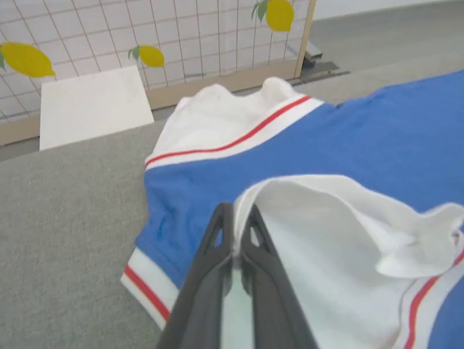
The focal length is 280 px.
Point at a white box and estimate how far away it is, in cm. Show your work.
Location: (94, 106)
Edges: (40, 117), (145, 92)
Span in the image = sqrt((145 - 40)**2 + (117 - 92)**2) = 108 px
Actual span ~ 20.6 cm
Distance = focal length * actual span / span in the image = 280 * 20.6 / 108 = 53.4 cm
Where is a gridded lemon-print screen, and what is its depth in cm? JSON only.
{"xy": [31, 45], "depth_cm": 52.6}
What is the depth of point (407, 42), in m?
0.897
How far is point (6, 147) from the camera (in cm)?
65.6
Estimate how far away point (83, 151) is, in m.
0.228
